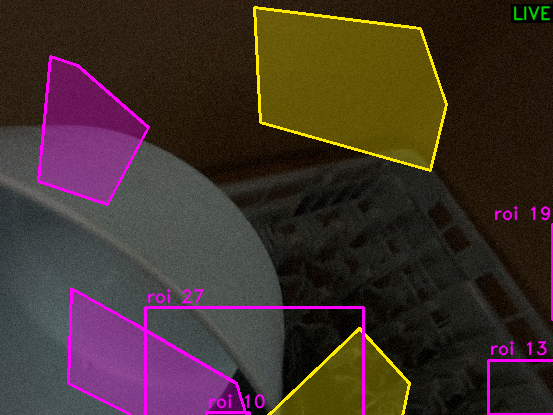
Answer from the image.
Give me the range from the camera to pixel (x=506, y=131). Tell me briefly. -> Pixel (x=506, y=131) sits about 53.6 centimetres away.
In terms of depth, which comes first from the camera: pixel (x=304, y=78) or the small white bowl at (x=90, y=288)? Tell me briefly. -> The nearer one is the small white bowl at (x=90, y=288).
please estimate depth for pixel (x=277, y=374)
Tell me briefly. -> 7.1 centimetres or so.
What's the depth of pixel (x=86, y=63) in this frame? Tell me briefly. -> It's roughly 25.2 centimetres from the lens.
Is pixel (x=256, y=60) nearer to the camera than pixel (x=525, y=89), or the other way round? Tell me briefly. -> Pixel (x=256, y=60).
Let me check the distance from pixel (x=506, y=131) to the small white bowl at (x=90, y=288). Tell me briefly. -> Roughly 58.4 centimetres in a straight line.
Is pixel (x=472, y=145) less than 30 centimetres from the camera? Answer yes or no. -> no
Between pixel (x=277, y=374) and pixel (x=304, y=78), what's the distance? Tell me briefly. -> It's about 36.0 centimetres.
